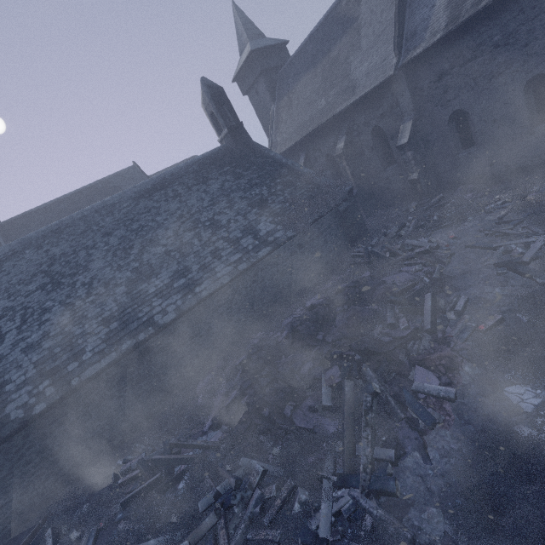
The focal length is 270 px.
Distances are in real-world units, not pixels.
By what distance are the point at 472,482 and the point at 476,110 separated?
48.9ft

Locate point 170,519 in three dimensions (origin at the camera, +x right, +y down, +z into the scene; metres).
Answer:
(-2.27, 5.53, 6.09)

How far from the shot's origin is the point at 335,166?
20391mm

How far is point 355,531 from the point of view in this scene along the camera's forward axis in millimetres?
4535

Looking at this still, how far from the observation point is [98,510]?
300 inches

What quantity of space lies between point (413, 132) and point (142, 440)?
60.4ft

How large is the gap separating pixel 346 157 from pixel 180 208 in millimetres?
10877

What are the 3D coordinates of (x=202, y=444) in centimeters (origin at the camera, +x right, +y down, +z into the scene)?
(-198, 484, 768)

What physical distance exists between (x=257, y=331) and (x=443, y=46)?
49.9 feet

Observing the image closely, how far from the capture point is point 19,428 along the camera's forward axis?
8.61 meters

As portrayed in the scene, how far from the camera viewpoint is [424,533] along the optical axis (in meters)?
4.10

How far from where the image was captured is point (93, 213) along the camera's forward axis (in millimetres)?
14742

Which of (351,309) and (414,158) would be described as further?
(414,158)

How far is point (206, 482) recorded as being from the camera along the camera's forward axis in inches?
252

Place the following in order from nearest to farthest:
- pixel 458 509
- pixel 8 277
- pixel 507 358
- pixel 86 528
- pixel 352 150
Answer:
1. pixel 458 509
2. pixel 507 358
3. pixel 86 528
4. pixel 8 277
5. pixel 352 150

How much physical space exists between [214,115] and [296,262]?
483 inches

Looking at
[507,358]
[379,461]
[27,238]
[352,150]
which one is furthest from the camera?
[352,150]

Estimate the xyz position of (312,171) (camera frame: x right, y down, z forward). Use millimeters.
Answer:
(2330, -5937, 16031)

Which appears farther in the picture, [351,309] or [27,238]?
[27,238]

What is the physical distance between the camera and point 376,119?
1576cm

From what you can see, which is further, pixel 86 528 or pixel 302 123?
pixel 302 123

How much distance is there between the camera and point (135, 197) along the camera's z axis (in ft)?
50.4

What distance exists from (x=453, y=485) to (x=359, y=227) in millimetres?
12470
